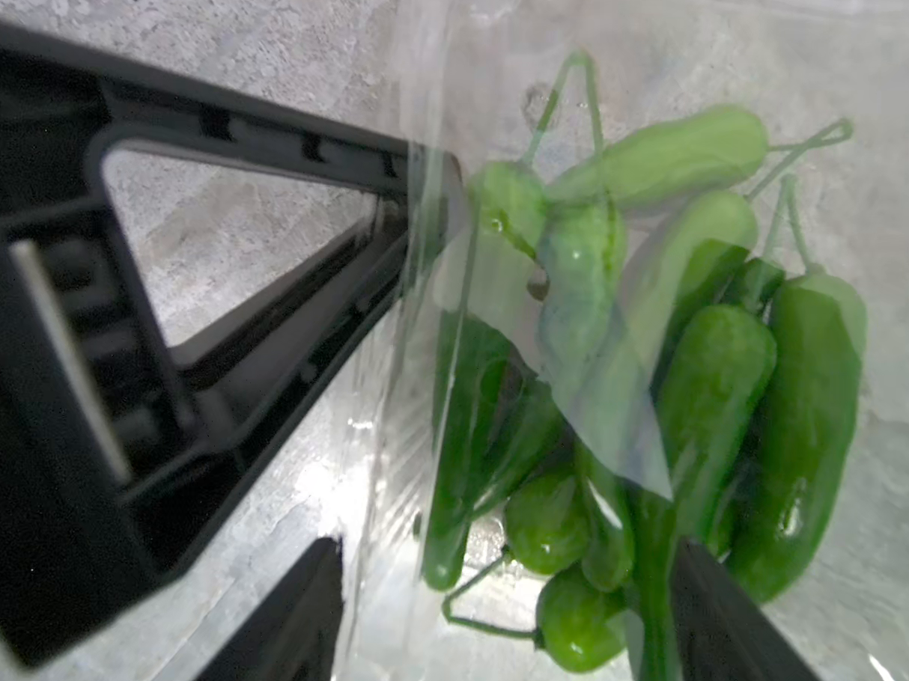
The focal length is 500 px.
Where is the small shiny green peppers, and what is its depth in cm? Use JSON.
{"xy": [722, 388], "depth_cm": 12.1}
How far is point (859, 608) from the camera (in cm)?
15.7
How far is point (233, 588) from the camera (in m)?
0.157
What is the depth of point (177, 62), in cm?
15.9
